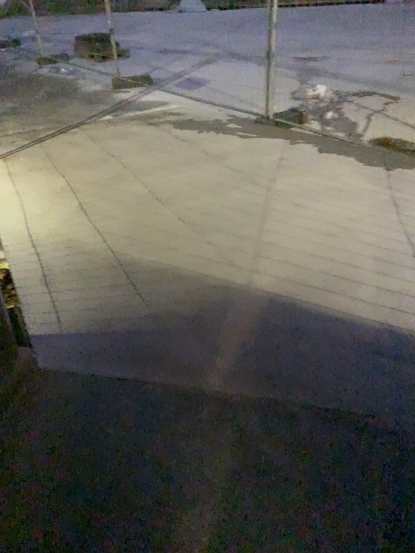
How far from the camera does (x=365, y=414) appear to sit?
1.78 meters

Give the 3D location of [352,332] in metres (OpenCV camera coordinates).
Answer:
(0.66, 0.26, 2.22)

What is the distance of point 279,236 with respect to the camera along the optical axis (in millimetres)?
3158

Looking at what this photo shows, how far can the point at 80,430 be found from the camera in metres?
1.78

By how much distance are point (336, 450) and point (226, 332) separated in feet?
2.55

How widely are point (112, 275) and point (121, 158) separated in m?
2.38

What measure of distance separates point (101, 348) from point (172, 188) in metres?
2.15

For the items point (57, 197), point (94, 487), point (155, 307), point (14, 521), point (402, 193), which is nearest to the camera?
point (14, 521)

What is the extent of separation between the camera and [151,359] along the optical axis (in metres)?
2.10

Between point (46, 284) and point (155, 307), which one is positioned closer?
point (155, 307)

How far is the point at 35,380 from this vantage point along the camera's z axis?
201 centimetres

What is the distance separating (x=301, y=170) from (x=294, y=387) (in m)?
2.74

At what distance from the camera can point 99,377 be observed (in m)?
2.01

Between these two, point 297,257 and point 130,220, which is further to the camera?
point 130,220

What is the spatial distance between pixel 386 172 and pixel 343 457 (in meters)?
3.13

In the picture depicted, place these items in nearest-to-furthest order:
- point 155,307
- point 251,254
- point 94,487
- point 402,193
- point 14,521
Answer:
point 14,521 < point 94,487 < point 155,307 < point 251,254 < point 402,193

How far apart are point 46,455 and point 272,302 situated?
1.28 m

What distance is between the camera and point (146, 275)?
2.78 m

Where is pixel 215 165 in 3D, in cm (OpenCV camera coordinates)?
(7, -103, 448)

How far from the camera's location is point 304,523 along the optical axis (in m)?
1.44

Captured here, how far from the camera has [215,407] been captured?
1.85 meters

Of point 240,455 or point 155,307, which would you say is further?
point 155,307

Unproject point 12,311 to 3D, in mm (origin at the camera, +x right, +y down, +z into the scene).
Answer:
(-874, 158, 2161)
